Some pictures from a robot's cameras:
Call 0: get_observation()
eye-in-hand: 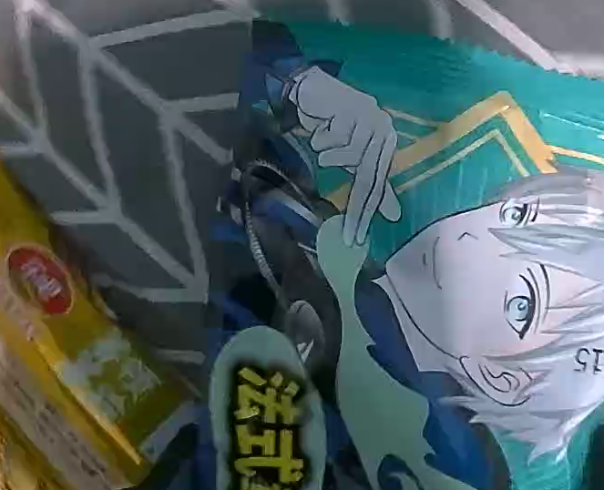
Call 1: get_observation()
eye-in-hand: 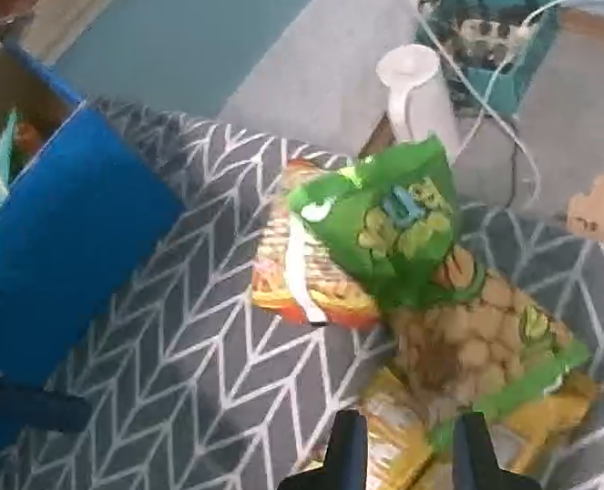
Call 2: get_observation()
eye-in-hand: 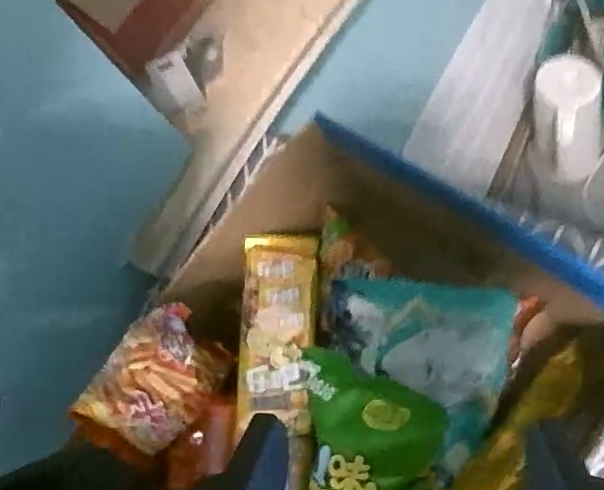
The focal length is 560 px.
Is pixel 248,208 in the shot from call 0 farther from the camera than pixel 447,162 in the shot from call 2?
Nope
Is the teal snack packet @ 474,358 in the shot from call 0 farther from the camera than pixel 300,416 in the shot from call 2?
Nope
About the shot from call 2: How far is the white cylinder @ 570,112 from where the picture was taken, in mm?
862
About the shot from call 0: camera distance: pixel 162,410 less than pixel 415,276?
Nope
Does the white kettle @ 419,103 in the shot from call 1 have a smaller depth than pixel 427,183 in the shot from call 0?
Nope
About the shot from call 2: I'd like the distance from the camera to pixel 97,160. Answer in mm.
387
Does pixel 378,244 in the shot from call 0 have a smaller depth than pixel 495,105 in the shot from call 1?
Yep
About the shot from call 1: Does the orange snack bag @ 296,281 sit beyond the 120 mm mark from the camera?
Yep
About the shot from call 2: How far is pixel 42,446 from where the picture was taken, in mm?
413
